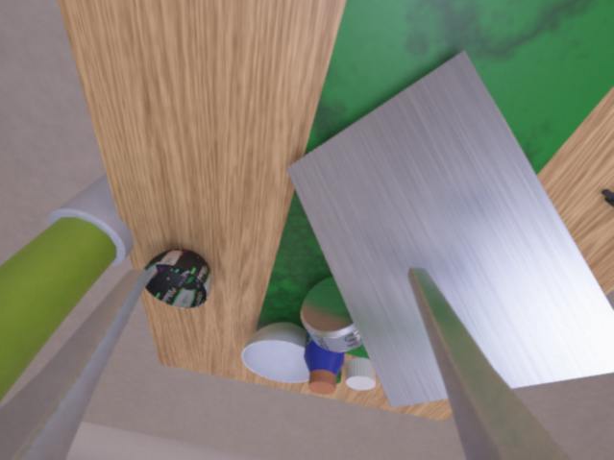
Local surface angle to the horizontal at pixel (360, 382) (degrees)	0 degrees
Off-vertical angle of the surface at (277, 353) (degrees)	41 degrees
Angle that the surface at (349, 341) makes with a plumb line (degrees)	73 degrees
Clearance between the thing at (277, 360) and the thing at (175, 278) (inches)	3.2in
